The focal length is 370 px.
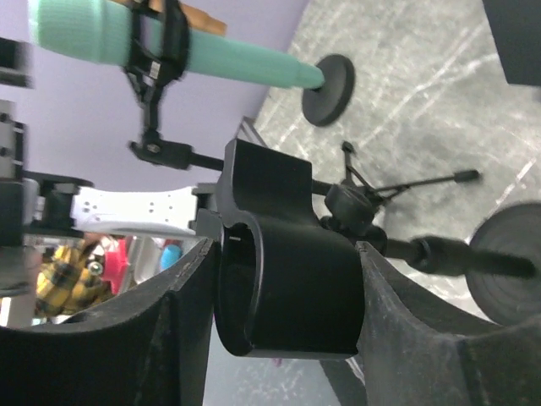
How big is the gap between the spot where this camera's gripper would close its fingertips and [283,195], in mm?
26

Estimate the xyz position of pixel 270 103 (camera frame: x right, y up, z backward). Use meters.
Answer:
(0.001, 0.192, -0.713)

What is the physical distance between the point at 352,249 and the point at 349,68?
44.5 cm

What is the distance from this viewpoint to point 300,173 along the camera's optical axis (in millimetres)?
173

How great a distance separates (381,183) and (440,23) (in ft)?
0.636

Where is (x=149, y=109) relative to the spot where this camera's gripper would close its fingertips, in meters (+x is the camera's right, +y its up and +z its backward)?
(-0.097, 0.087, -0.130)

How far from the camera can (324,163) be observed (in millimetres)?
540

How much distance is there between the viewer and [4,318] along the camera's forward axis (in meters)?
0.838

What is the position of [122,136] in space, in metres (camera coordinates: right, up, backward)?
(-0.282, 0.127, -0.729)

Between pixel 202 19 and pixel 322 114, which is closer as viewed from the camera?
pixel 202 19

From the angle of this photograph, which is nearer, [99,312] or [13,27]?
[99,312]

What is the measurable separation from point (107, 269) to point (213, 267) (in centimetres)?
146.6

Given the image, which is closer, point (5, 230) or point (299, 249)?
point (299, 249)

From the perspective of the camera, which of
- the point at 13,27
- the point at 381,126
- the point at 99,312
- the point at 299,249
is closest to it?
the point at 99,312

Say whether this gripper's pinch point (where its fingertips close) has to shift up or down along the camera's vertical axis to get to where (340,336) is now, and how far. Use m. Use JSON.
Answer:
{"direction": "down", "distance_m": 0.025}

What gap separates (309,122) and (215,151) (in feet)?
1.057

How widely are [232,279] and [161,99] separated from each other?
0.193 meters

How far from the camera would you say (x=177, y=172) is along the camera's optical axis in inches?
32.25

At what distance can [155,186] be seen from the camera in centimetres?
82.1

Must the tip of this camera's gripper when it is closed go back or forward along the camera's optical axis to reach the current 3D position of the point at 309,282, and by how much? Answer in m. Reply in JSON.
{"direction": "back", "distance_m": 0.036}

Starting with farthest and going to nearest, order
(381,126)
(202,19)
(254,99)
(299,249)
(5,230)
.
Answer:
(254,99), (381,126), (202,19), (5,230), (299,249)

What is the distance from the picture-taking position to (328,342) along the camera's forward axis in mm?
115

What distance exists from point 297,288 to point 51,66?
2.208 ft

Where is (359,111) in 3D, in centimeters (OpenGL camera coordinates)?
(12.2, 12.5, -49.0)

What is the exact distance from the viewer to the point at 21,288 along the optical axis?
176 millimetres

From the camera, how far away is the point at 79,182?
579 millimetres

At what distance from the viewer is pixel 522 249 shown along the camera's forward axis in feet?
0.909
